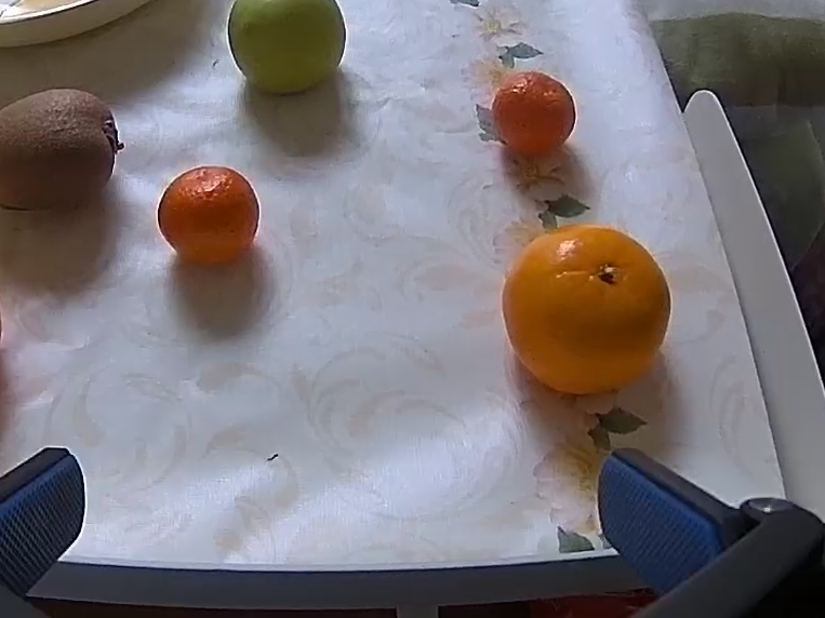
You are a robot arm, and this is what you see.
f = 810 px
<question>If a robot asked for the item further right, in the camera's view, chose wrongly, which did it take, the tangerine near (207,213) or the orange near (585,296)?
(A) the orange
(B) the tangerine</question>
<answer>B</answer>
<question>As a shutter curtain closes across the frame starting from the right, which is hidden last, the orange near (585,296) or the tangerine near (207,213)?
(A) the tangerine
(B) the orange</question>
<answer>A</answer>
